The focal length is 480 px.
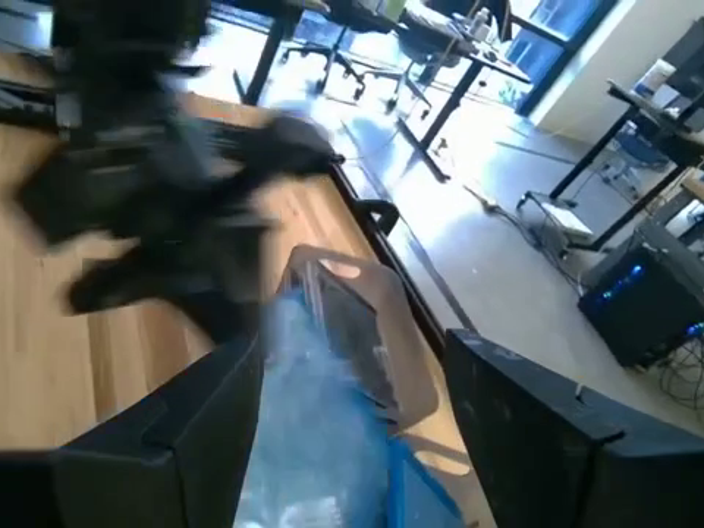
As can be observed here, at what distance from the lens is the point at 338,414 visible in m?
0.403

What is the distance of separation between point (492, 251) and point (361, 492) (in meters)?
2.590

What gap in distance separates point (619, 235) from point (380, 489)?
3.319 meters

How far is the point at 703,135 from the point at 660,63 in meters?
0.472

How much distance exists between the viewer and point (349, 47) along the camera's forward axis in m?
3.590

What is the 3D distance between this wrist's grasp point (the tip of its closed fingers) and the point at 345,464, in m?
0.302

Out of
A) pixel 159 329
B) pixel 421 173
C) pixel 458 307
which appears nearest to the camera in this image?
pixel 159 329

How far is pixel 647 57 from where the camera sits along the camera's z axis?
448.6 cm

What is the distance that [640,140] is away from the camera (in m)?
3.197

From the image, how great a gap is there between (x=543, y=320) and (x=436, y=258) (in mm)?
634

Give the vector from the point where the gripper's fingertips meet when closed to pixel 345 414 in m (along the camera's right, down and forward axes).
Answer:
(-0.008, 0.110, 0.297)

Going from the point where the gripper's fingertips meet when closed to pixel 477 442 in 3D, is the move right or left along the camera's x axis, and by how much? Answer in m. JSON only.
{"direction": "right", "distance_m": 0.022}

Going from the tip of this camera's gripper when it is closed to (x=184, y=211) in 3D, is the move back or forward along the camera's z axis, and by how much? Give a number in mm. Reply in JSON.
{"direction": "forward", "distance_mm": 110}

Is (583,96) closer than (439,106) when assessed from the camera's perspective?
No

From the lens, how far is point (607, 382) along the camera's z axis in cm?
236.4

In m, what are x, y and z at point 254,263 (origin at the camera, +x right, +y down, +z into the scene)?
(-0.051, 0.000, 0.243)

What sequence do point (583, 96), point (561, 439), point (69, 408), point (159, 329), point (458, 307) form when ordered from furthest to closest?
point (583, 96) > point (458, 307) > point (159, 329) > point (69, 408) > point (561, 439)

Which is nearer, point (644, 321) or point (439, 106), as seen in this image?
point (644, 321)

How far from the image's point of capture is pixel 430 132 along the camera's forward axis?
3.463 m

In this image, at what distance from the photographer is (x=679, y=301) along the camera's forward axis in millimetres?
2406

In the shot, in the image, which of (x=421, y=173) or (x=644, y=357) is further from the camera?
(x=421, y=173)

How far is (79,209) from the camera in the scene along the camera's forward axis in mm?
199

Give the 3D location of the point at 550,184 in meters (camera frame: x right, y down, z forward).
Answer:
(1.645, -0.667, 4.098)

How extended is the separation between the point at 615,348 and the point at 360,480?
2617mm

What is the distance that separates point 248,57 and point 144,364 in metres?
2.902

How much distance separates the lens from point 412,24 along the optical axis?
251.3cm

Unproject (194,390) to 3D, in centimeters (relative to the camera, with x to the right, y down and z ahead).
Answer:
(-2.5, 2.0, 7.3)
